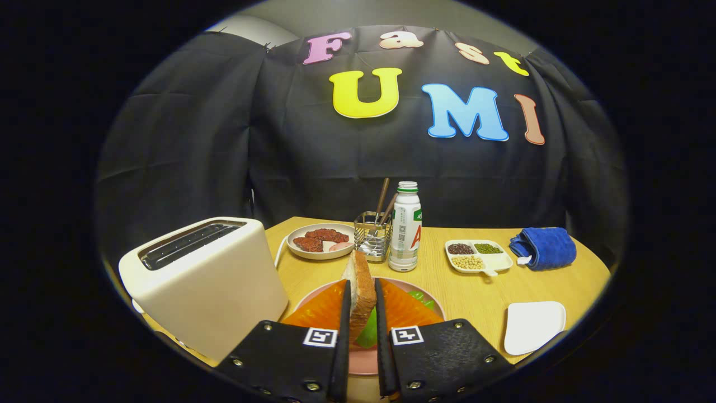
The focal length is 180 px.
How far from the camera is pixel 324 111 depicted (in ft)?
2.132

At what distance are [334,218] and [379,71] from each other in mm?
781

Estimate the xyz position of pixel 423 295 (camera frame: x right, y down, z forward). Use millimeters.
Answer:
(85, 146, 212)

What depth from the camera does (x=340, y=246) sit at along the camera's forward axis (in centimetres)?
43.1

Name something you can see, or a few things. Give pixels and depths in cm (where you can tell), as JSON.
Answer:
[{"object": "pink plate", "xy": [430, 302], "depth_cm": 19.5}, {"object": "white tray", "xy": [532, 326]}, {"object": "white bottle", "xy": [405, 226], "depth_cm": 32.0}, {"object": "blue cloth", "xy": [543, 248]}, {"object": "white toaster", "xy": [204, 280]}]

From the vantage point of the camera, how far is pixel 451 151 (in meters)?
0.597

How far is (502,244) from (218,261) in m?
0.600

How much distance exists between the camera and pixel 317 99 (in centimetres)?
64.3

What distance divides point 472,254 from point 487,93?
2.452 ft

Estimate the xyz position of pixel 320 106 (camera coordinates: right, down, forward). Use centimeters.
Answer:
(-18.1, -48.0, 64.7)

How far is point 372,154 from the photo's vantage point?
25.90 inches

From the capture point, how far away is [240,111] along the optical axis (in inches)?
24.25

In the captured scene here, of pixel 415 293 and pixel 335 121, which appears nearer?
pixel 415 293

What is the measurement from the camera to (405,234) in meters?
0.322

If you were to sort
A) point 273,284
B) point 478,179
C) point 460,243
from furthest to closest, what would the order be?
point 478,179 → point 460,243 → point 273,284

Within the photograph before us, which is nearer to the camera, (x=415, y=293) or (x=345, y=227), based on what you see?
(x=415, y=293)

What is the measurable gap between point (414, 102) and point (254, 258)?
2.460 feet

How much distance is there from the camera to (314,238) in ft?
1.503
